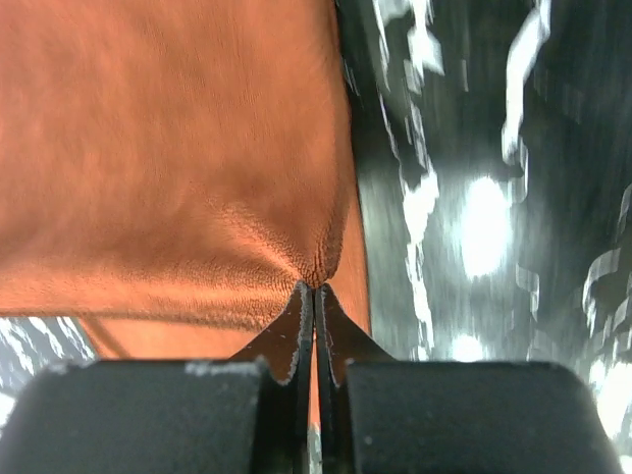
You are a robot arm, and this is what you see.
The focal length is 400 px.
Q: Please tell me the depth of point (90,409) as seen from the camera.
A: 32 mm
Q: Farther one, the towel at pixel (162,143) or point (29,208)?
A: Point (29,208)
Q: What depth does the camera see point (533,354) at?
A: 208 mm
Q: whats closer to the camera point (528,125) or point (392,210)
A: Point (528,125)
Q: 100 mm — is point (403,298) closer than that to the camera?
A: No
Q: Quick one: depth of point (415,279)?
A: 214 mm
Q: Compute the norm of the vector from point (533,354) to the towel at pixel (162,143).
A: 233 mm
